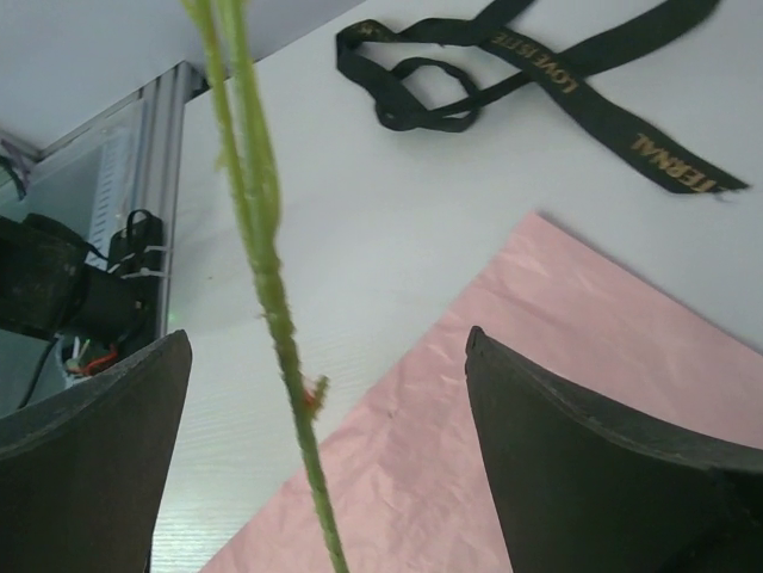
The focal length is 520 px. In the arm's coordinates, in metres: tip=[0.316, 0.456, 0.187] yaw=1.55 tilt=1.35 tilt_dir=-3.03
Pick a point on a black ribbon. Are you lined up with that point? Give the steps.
Black ribbon: at (638, 142)
Spot straight below the gripper: (494, 426)
Gap right in the picture ≈ 0.105 m
Gap up in the picture ≈ 0.151 m
Picture right, in the arm's axes = (cos(yaw), sin(yaw)) = (cos(1.55), sin(1.55)) = (0.021, 1.000)
Picture up, in the arm's axes = (-sin(yaw), cos(yaw)) = (-1.000, 0.021)
Move = gap right × picture right + gap up × picture up = 0.105 × (0.021, 1.000) + 0.151 × (-1.000, 0.021) = (-0.149, 0.108) m
Goal = tip + move = (0.316, 0.456) + (-0.149, 0.108) = (0.167, 0.564) m
Length of the move = √((-0.149)² + 0.108²) = 0.184 m
Lined up (within 0.02 m)? 0.184 ≥ 0.02, so no
